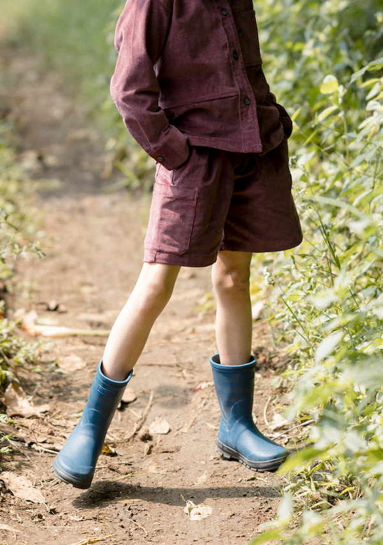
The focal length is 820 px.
Q: The maroon shorts at x=221, y=207 — depth?
A: ~5 feet.
